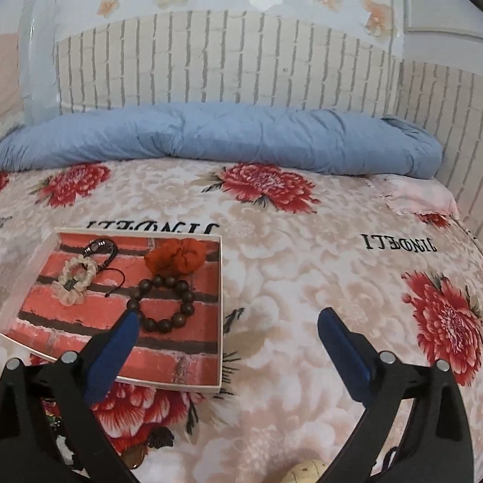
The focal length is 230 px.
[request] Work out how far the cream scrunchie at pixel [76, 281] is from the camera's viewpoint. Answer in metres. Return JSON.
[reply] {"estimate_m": 0.288}
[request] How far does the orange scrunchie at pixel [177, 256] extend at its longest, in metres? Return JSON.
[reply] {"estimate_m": 0.091}
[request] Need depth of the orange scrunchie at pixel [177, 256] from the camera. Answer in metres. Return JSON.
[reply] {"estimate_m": 0.306}
